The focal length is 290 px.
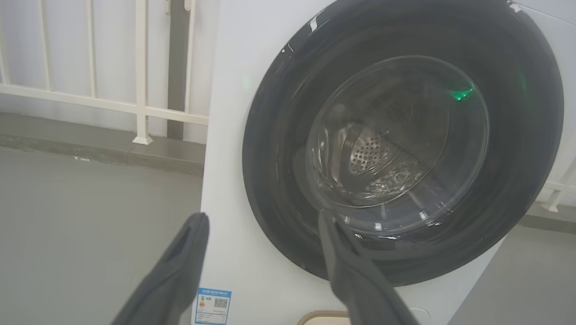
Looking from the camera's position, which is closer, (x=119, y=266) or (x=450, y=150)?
(x=450, y=150)

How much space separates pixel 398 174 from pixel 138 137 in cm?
101.6

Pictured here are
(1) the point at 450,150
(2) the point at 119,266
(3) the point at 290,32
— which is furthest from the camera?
(2) the point at 119,266

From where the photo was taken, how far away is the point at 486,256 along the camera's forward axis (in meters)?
0.563

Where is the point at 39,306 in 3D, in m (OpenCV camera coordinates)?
(-0.507, 0.295, 0.531)

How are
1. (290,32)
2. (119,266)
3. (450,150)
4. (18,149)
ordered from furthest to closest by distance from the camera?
(18,149) > (119,266) > (450,150) > (290,32)

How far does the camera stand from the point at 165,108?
1.122 meters

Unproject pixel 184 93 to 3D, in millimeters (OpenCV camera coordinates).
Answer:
(-407, -272, 1107)

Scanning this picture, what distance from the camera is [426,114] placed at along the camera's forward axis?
18.16 inches

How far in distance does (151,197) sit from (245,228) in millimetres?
616

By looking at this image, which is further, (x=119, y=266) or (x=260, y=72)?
(x=119, y=266)

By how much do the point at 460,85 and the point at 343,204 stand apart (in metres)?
0.251

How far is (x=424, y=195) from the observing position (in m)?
0.518

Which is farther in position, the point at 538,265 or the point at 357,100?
the point at 538,265

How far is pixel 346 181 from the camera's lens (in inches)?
19.81

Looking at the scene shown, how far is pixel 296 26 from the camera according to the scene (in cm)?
35.7

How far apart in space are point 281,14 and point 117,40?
92.6 centimetres

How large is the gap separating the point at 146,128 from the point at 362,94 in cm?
97.3

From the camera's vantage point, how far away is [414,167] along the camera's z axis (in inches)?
20.08

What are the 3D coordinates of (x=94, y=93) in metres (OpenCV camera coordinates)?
(-0.745, -0.265, 1.052)

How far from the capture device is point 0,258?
0.603 metres

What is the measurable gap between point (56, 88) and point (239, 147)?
42.04 inches

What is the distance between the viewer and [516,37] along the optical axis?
14.09 inches
